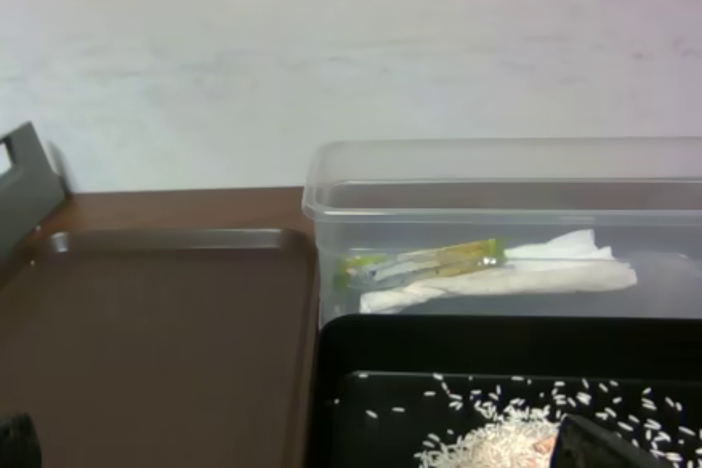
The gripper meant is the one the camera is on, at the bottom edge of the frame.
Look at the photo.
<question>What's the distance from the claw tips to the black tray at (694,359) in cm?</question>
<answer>32.5 centimetres</answer>
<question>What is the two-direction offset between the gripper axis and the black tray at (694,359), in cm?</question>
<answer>right by 24.2 centimetres; down by 10.6 centimetres</answer>
